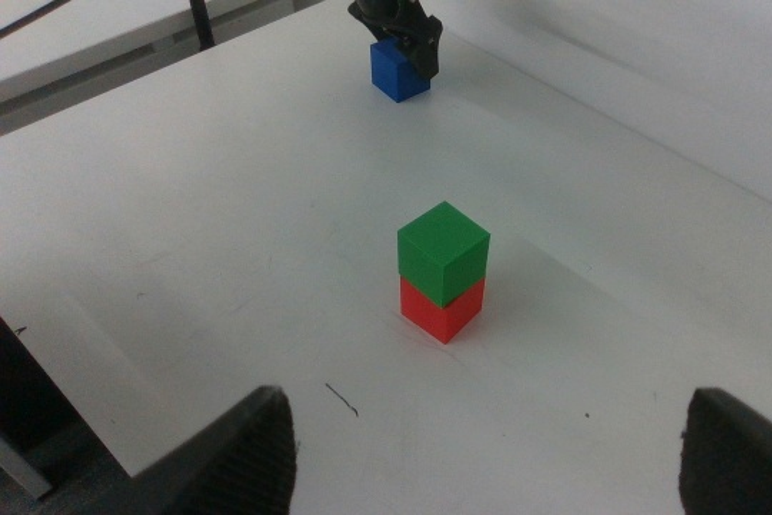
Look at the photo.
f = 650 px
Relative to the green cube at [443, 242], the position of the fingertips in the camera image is lower.
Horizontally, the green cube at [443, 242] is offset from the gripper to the left.
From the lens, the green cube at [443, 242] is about 479 millimeters away.
